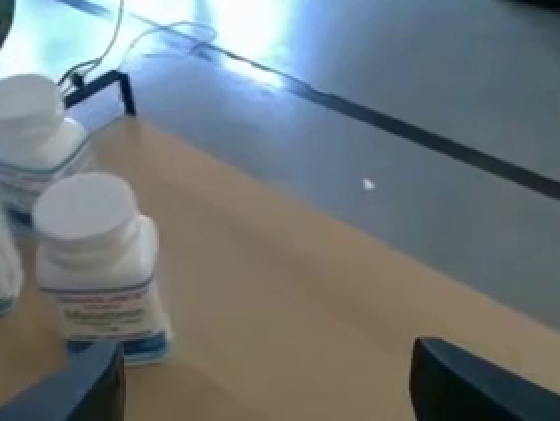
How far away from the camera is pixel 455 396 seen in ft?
0.298

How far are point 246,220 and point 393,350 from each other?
10.8cm

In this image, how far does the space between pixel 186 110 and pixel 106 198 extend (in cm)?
196.0

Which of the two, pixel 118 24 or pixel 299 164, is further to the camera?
pixel 118 24

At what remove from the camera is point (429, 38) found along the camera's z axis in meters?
2.455

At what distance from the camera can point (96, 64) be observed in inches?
93.44

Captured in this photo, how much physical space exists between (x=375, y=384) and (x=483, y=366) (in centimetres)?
19.0

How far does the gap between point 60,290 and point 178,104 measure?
200.7 centimetres

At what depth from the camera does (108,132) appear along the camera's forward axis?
413 millimetres

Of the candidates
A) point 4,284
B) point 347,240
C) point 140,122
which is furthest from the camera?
point 140,122

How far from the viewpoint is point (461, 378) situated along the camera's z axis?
0.295 feet

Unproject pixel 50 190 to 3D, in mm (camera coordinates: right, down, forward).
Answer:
(-93, -8, 255)

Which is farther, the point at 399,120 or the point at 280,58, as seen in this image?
the point at 280,58

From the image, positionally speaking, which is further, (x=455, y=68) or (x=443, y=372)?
(x=455, y=68)

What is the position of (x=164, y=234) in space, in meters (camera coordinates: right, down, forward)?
(-0.063, 0.013, 0.345)

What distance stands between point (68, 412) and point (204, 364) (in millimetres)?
216

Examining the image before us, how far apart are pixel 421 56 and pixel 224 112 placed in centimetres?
73.8

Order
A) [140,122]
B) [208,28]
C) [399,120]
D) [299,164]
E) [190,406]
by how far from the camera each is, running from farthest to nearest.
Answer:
[208,28] → [399,120] → [299,164] → [140,122] → [190,406]

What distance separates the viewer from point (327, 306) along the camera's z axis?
0.308 m

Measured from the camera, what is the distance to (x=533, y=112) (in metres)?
2.090

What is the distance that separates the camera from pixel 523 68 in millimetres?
2276

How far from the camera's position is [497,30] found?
2.476 m

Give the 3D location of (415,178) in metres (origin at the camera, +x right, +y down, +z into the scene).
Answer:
(0.375, -0.086, 1.871)
